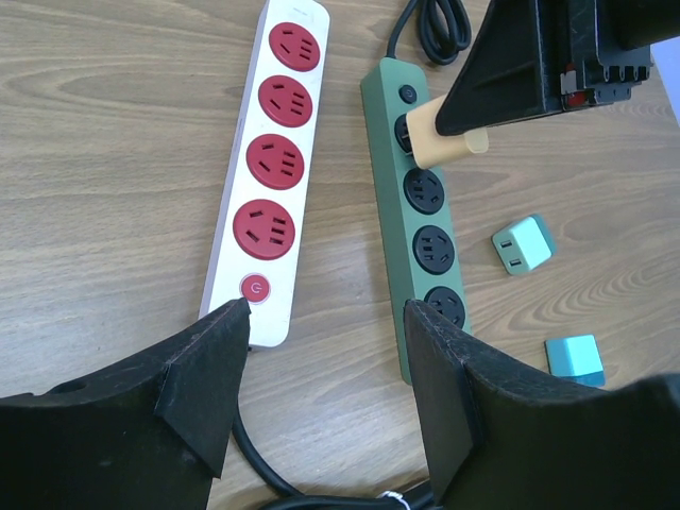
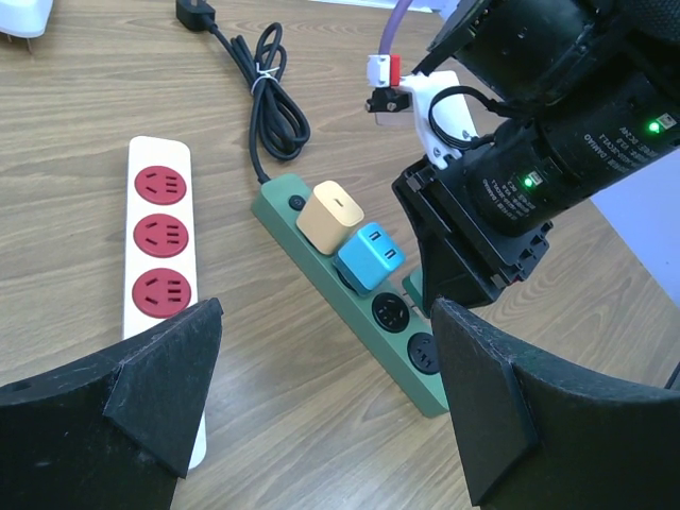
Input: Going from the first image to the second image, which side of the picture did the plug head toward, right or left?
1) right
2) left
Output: 2
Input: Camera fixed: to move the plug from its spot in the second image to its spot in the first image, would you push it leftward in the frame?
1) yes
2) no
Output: 2
